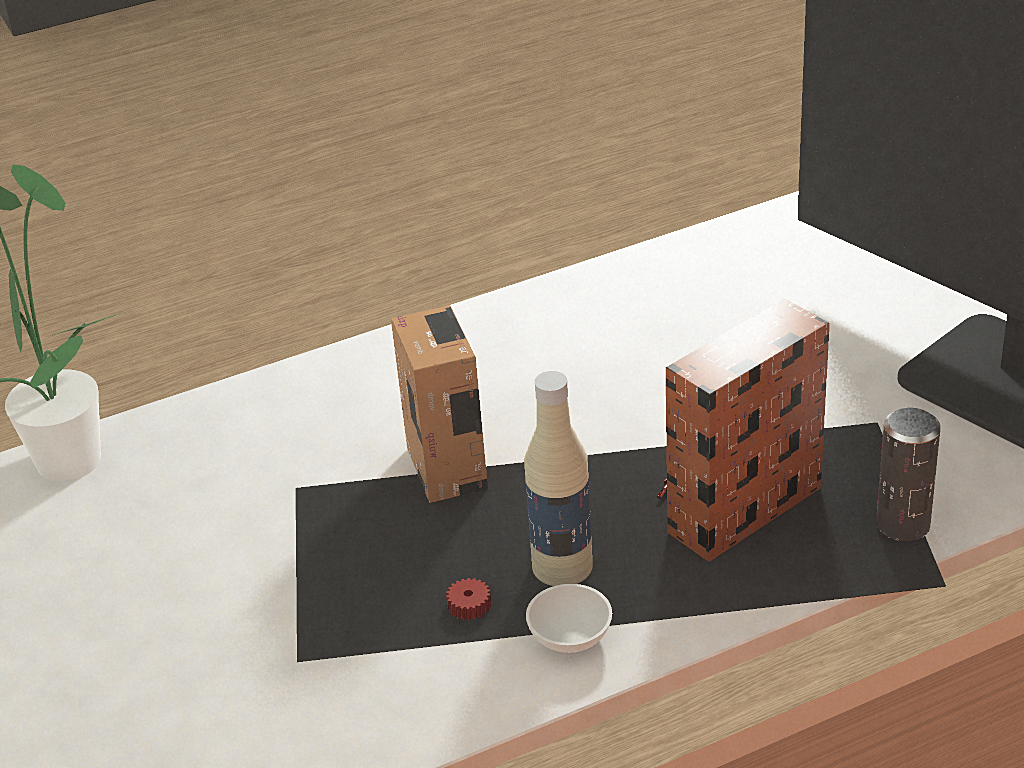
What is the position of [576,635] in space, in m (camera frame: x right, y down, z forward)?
(0.061, 0.237, 1.721)

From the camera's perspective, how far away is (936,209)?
76.46 inches

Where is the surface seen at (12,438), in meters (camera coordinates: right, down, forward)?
(-0.931, 0.102, 3.397)

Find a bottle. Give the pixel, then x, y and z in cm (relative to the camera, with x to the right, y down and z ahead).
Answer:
[557,489], at (4.3, 9.9, 170.4)

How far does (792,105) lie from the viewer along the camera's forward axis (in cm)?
420.1

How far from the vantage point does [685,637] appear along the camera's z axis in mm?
1717

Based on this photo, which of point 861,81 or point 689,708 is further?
point 689,708

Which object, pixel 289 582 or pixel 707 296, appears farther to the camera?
pixel 707 296

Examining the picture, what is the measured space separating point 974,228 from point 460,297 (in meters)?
1.85

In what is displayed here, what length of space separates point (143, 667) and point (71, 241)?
2.35m

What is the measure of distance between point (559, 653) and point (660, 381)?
1.400 feet

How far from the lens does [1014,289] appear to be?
191.4 cm

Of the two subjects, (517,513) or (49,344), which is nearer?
(517,513)

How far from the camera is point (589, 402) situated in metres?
2.01

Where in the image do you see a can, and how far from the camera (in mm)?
(907,474), 1742 mm

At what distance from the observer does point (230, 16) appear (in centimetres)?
475.4

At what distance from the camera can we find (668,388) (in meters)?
1.72

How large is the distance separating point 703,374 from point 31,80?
10.656 feet

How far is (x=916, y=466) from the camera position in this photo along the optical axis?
1735mm
